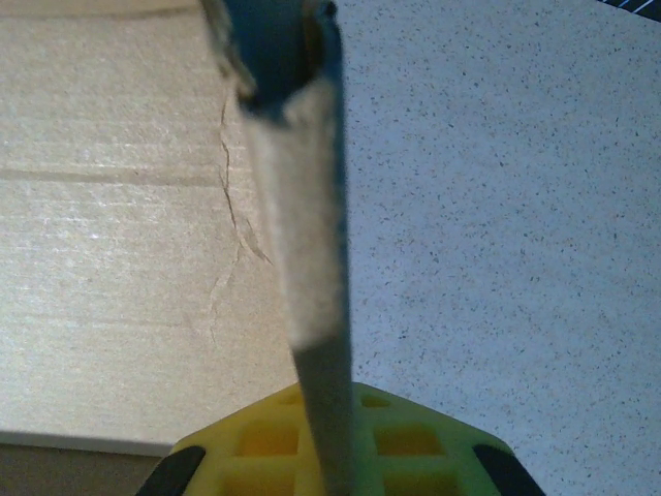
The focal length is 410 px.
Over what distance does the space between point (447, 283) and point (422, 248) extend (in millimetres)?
37

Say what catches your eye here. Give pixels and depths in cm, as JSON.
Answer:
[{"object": "pale speckled bench", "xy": [496, 206], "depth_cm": 35.6}]

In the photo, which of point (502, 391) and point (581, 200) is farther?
point (581, 200)

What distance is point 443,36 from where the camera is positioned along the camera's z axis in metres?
0.353

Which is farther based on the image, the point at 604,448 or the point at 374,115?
the point at 604,448

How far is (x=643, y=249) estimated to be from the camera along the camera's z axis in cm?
39.0

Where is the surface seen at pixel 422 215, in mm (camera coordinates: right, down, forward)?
(76, -31, 340)

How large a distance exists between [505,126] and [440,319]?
0.602ft

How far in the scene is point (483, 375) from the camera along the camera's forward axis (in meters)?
0.345

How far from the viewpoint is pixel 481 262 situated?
1.147 ft

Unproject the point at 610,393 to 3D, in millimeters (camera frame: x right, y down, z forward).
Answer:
(260, 131, 372)

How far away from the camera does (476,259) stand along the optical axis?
349 millimetres

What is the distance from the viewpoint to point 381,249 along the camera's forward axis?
0.330 metres

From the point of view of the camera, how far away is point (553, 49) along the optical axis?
378mm

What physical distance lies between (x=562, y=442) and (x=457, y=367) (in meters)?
0.126

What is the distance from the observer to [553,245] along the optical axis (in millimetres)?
367

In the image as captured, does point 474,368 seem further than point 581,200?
No

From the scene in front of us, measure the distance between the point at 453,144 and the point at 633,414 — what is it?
306 millimetres
